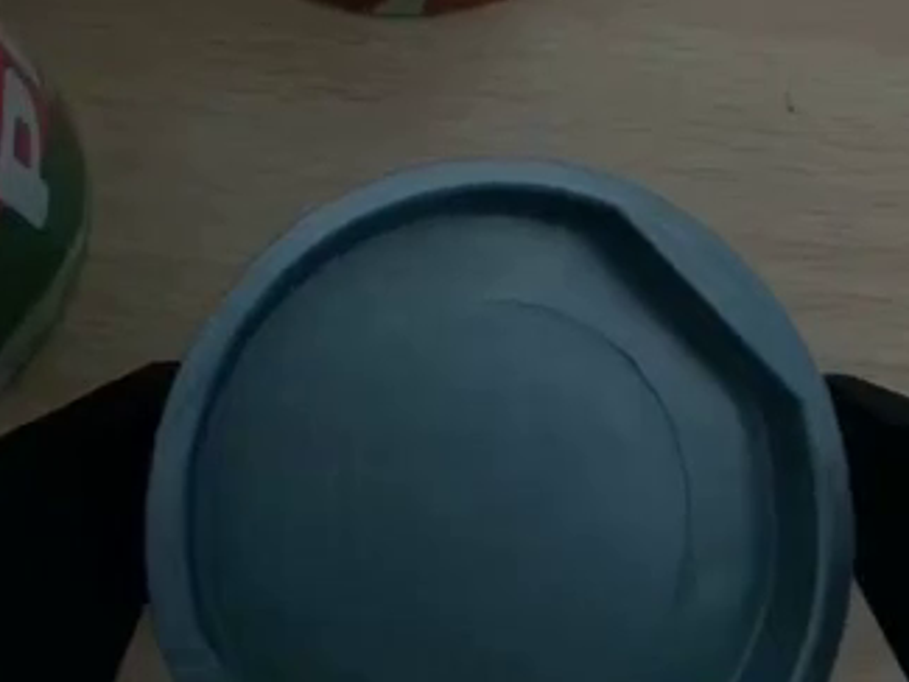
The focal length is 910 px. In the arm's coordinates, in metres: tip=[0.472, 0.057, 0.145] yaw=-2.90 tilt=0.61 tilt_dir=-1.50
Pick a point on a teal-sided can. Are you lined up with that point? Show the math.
Teal-sided can: pixel (499, 479)
Going straight down, the gripper lands at: (517, 423)
Gap right in the picture ≈ -0.006 m
Gap up in the picture ≈ -0.007 m
Picture right, in the arm's axes = (cos(yaw), sin(yaw)) = (cos(-2.90), sin(-2.90)) = (-0.971, -0.239)
Picture up, in the arm's axes = (-sin(yaw), cos(yaw)) = (0.239, -0.971)
Move = gap right · picture right + gap up · picture up = -0.006 · (-0.971, -0.239) + (-0.007) · (0.239, -0.971) = (0.004, 0.008) m
New position = tip + move = (0.472, 0.057) + (0.004, 0.008) = (0.476, 0.065) m
Distance to move = √(0.004² + 0.008²) = 0.009 m
Lined up (within 0.02 m)? 0.009 < 0.02, so yes
